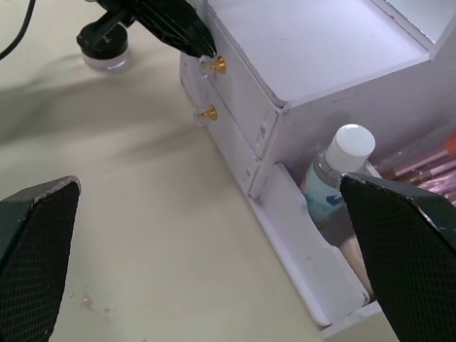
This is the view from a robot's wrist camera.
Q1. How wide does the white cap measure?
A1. 2.1 centimetres

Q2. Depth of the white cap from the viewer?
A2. 22.2 centimetres

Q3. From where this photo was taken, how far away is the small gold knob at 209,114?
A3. 33.5 centimetres

